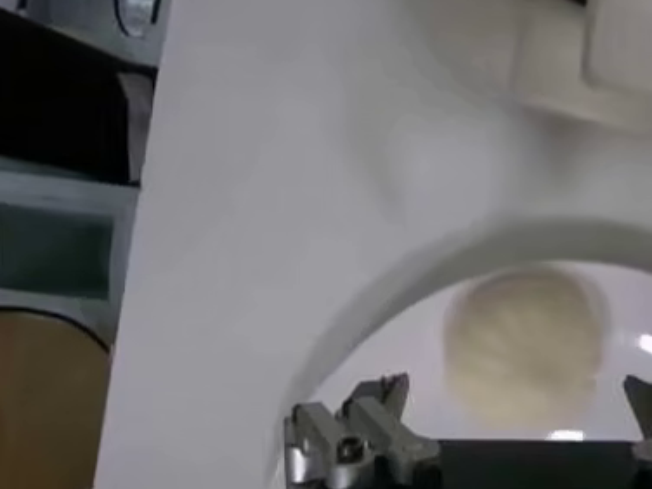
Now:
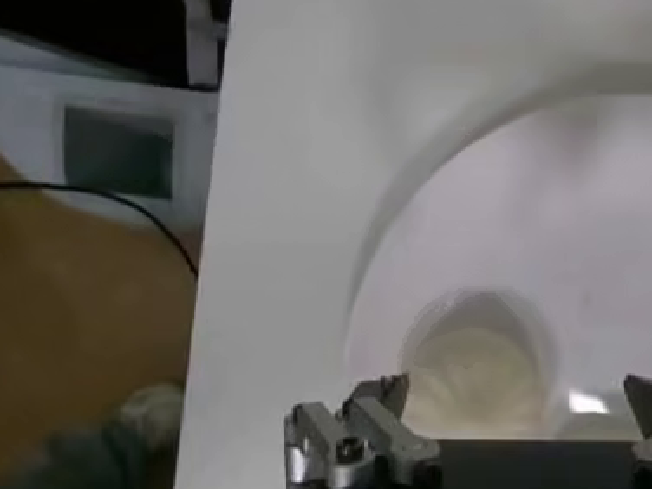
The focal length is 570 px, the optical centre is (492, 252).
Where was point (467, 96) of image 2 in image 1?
[394, 251]
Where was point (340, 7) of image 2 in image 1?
[261, 160]
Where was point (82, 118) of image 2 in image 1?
[14, 215]
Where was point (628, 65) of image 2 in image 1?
[560, 216]
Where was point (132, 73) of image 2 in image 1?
[69, 172]
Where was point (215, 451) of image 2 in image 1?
out of view
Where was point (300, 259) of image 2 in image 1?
[214, 428]
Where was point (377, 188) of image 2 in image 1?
[298, 349]
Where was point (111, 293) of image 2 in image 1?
[43, 390]
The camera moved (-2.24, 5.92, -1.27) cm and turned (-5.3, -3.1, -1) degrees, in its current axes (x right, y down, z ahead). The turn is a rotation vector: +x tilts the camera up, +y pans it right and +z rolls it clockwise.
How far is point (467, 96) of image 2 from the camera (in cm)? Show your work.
Match in image 1: (394, 251)
Lens distortion: small
Without the rotation = (394, 251) rotated by (5.3, 3.1, 1) degrees = (426, 197)
Disparity in y = 197 - 96 = 101 px
Pixels from centre = 197 - 252 = -55 px
Depth = (focal length * move down - pixels from centre * move ahead) / disparity = (570 * 5.92 - (-55) * (-1.27)) / 101 = (3374.4 - 69.85) / 101 = 3304.55 / 101 = 32.7 cm
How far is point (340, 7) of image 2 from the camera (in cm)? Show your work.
Match in image 1: (261, 160)
Lens distortion: small
Without the rotation = (261, 160) rotated by (5.3, 3.1, 1) degrees = (294, 104)
Disparity in y = 104 - 7 = 97 px
Pixels from centre = 104 - 252 = -148 px
Depth = (focal length * move down - pixels from centre * move ahead) / disparity = (570 * 5.92 - (-148) * (-1.27)) / 97 = (3374.4 - 187.96) / 97 = 3186.44 / 97 = 32.8 cm
